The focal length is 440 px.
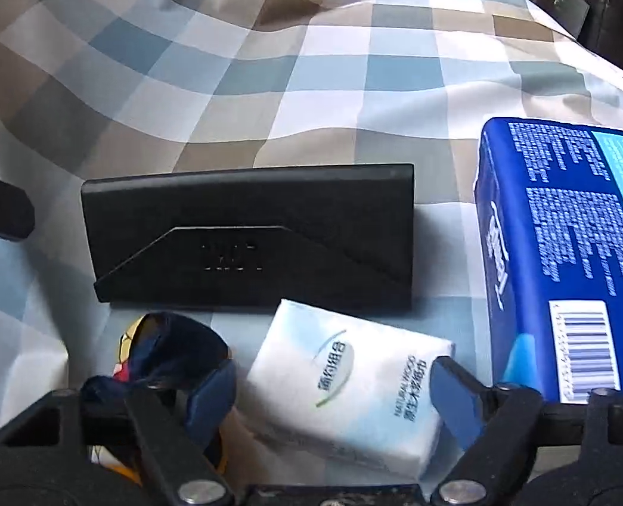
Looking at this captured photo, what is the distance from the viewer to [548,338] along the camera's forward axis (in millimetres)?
121

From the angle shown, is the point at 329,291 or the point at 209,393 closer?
the point at 209,393

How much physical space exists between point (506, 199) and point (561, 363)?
0.241 ft

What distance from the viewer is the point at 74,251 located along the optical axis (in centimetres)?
23.3

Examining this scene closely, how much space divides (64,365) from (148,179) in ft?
0.321

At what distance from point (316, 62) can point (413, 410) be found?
0.311 meters

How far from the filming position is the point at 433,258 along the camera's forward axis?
215 mm

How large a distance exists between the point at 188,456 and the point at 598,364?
0.383 ft

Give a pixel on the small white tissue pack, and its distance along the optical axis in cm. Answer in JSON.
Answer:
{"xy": [354, 388], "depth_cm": 13.0}

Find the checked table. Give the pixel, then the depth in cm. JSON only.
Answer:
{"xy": [324, 73], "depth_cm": 34.0}

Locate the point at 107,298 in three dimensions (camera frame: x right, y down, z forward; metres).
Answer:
(-0.107, 0.024, 0.215)

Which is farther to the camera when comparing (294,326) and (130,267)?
(130,267)

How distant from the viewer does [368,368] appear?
13.2 centimetres

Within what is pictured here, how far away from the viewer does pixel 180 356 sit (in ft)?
0.520

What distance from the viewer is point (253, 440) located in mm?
170

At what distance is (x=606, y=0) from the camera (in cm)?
63.9

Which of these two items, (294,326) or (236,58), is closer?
(294,326)

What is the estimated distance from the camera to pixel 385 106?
29.6cm

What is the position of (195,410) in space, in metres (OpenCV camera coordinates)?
(-0.028, 0.038, 0.100)
